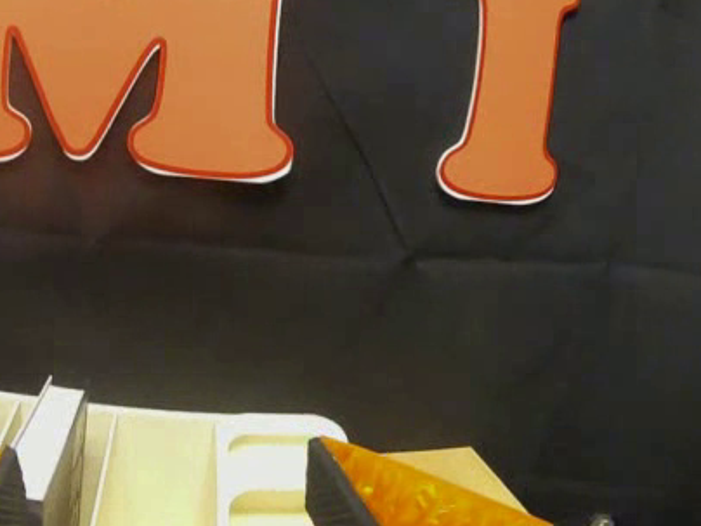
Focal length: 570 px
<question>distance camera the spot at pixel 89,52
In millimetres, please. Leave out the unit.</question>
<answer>412</answer>
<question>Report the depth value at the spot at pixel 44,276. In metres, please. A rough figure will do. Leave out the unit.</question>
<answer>0.49</answer>
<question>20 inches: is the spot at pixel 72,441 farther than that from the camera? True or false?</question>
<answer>False</answer>
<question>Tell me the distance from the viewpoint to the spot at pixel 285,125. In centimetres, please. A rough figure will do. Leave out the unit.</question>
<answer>48</answer>
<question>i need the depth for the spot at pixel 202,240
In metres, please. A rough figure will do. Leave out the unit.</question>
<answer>0.51</answer>
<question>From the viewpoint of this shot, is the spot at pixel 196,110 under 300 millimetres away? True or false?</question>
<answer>False</answer>
